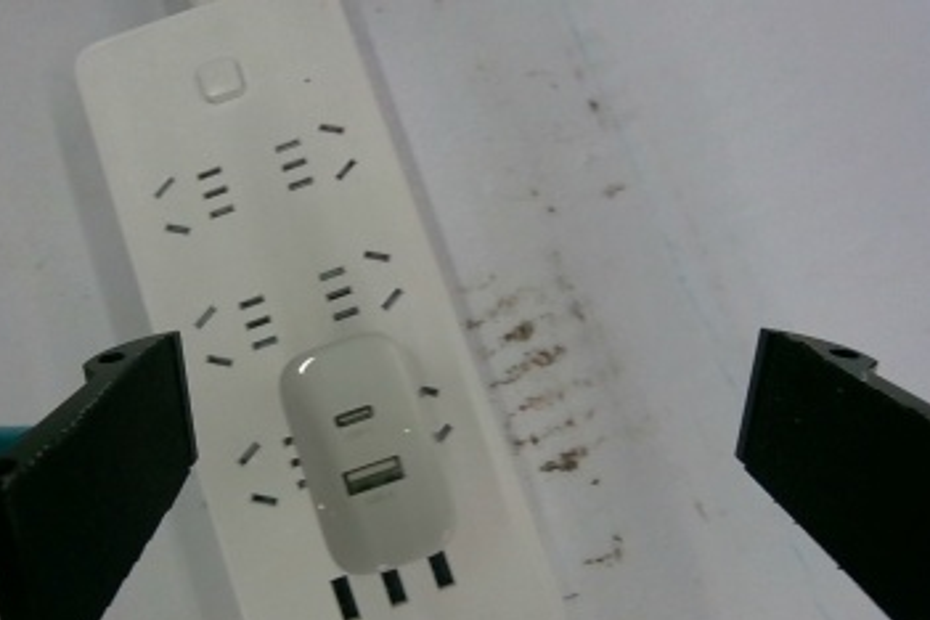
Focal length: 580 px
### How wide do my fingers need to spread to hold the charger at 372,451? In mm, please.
I'd say 38 millimetres.

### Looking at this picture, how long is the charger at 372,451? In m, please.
Maybe 0.066 metres.

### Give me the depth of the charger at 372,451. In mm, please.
Maybe 165 millimetres.

